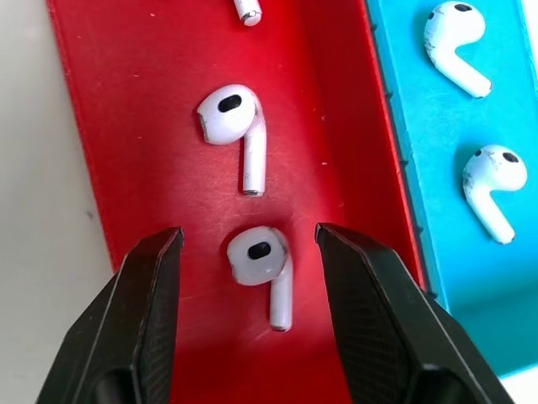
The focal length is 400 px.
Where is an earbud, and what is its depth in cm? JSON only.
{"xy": [456, 25], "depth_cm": 12.7}
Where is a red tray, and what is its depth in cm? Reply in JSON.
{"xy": [150, 42], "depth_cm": 11.9}
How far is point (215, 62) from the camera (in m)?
0.123
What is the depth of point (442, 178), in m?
0.136
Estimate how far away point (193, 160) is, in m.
0.121
